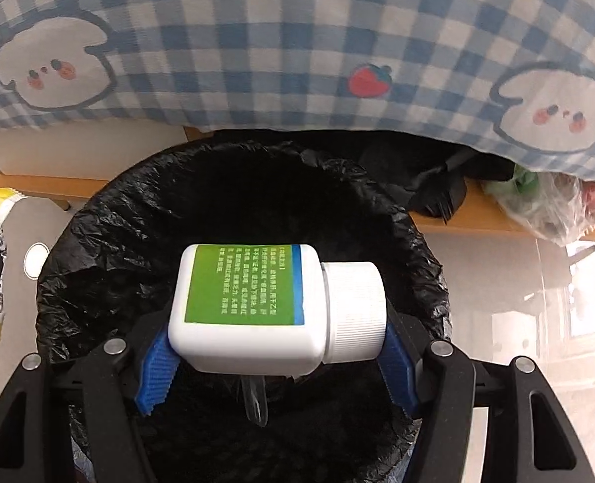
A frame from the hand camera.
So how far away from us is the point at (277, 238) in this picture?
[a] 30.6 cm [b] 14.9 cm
[a]

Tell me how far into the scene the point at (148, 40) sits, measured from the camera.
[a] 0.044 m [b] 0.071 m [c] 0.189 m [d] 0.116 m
[d]

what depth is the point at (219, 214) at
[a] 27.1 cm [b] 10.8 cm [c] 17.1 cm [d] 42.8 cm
[a]

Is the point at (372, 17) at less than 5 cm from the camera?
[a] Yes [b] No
[b]

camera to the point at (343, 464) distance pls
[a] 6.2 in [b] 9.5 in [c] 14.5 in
[a]

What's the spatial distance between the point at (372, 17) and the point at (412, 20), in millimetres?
19 mm

